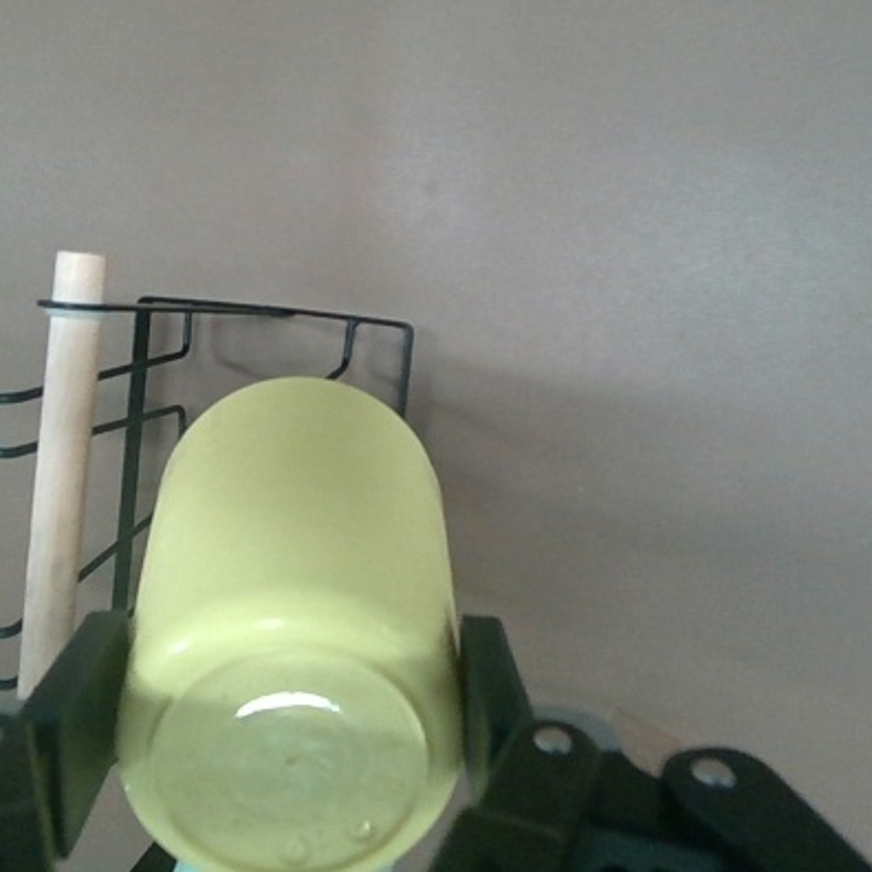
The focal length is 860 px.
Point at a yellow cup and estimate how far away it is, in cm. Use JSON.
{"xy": [289, 740], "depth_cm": 13.5}
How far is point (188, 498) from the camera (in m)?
0.17
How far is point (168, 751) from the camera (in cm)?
13.6
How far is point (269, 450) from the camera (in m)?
0.18
